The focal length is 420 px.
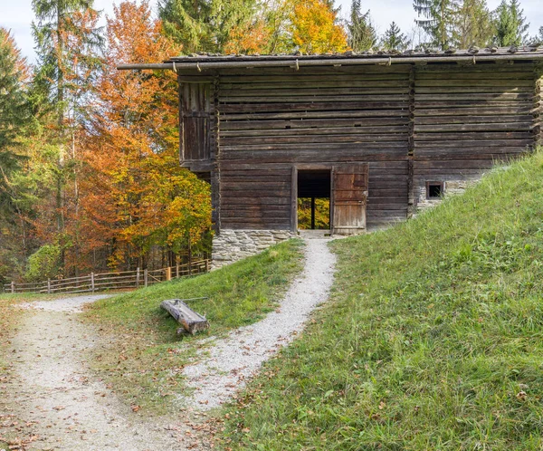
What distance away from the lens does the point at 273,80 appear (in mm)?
14438

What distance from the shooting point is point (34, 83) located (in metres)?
23.4

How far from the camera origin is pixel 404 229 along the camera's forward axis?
10.8 metres

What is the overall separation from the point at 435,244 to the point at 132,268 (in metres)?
19.0

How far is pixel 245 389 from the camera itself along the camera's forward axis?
591 centimetres

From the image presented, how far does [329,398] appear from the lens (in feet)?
15.2

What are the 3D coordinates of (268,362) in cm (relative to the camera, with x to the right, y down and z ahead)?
(-5, 217, 662)

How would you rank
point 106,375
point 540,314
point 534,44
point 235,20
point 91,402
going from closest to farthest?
point 540,314
point 91,402
point 106,375
point 534,44
point 235,20

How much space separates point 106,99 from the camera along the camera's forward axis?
63.3 feet

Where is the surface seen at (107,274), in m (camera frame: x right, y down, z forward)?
(-8.84, 2.65, 22.50)

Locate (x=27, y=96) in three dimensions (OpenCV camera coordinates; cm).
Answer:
(-1376, -728, 2359)

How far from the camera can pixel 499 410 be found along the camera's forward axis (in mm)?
3424

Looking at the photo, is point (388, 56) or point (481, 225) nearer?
point (481, 225)

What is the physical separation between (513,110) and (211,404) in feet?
45.6

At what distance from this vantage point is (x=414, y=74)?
1420cm

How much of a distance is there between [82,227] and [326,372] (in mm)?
19866

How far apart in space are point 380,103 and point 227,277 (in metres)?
7.93

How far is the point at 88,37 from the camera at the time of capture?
23078 millimetres

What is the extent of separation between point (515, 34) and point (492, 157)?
1673cm

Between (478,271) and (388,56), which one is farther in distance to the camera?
(388,56)

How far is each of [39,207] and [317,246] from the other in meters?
20.1

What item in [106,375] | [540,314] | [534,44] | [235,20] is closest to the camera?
[540,314]
